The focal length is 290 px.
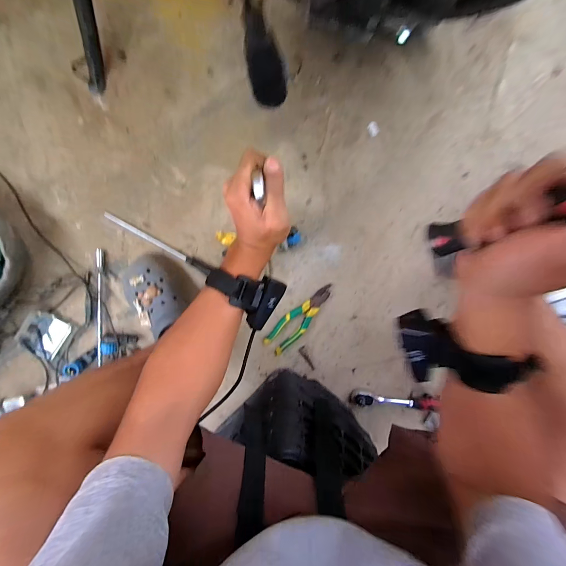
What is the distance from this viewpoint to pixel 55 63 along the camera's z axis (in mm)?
552

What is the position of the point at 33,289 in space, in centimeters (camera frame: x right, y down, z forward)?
(-52.0, 1.4, 60.3)

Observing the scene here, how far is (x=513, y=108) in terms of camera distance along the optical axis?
63.3cm

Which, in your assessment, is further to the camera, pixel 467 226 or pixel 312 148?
pixel 312 148

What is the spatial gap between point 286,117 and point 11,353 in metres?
0.76

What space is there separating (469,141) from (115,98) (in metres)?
0.75

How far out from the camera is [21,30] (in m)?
0.54

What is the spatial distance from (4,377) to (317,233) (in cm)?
73.6

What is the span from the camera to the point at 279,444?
1.602ft

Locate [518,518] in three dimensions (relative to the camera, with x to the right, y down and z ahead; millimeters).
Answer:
(189, 189, 232)

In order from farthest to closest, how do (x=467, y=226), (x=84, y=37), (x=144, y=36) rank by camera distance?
(x=144, y=36), (x=84, y=37), (x=467, y=226)

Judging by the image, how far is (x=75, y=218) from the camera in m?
0.59

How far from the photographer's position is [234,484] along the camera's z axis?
38.5cm

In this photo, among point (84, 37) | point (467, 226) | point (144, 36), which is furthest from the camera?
point (144, 36)

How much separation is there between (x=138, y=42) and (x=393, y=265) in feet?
2.27

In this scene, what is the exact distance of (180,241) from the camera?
2.019ft

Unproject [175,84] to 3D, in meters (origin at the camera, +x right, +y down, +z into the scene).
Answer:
(-0.215, -0.399, 0.582)

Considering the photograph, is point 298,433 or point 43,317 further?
point 43,317

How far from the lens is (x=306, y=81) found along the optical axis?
1.951 feet

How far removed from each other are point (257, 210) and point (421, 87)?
581 mm

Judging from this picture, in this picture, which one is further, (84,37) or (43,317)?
(43,317)

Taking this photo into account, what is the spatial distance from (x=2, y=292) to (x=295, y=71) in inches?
27.48

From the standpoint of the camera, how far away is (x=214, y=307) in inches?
12.45
